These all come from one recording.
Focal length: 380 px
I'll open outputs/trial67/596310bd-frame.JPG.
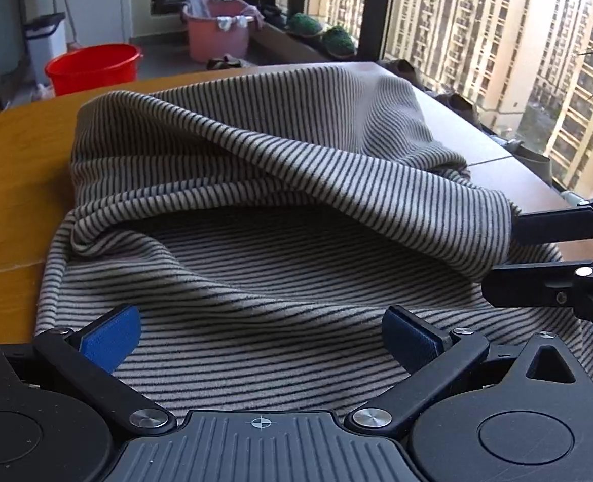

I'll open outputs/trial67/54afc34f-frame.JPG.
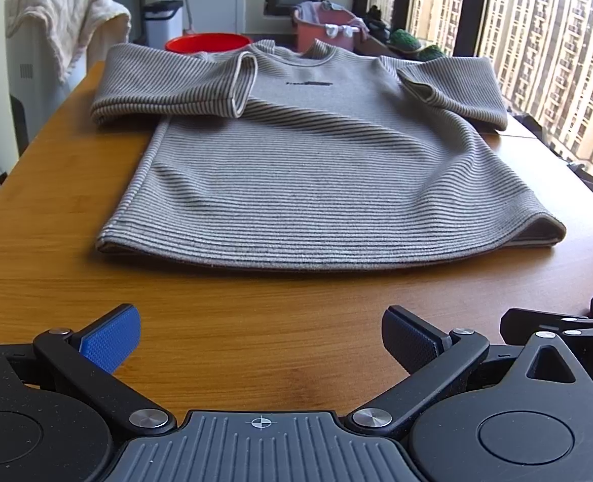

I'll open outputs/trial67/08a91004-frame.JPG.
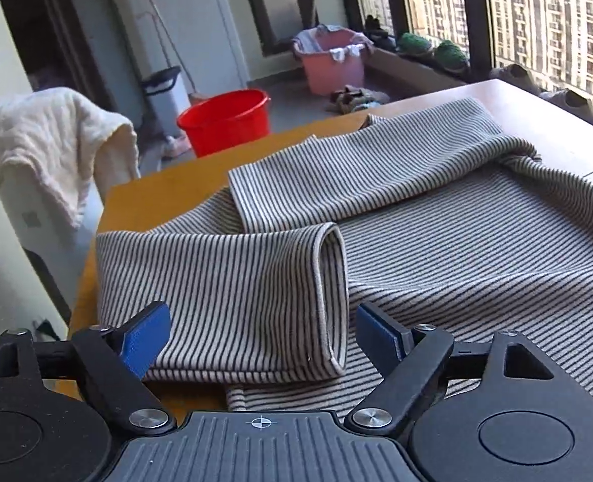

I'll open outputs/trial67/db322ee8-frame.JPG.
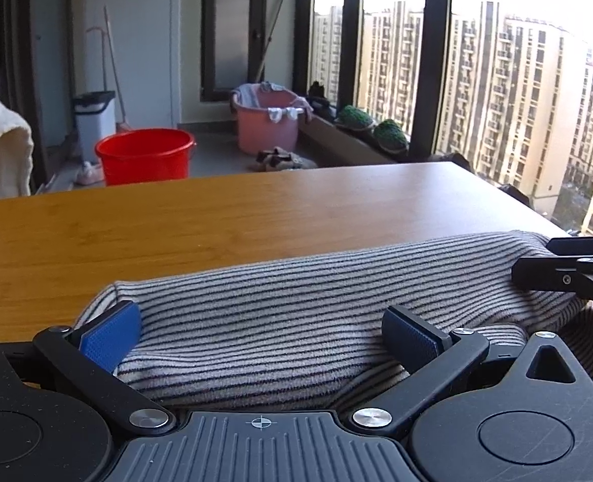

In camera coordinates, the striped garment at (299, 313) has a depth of 0.144 m.
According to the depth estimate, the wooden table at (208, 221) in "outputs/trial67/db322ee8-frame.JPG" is 0.309 m from the camera.
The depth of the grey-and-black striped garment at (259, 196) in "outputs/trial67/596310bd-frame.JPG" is 0.221 m.
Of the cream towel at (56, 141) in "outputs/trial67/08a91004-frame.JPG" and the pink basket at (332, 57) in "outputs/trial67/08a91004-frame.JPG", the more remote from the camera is the pink basket.
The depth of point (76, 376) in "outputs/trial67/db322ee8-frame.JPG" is 0.069 m.
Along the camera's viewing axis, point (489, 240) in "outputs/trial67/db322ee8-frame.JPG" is 0.187 m out.
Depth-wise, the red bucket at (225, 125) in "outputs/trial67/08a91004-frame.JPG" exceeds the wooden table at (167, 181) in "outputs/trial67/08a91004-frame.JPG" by 0.742 m.
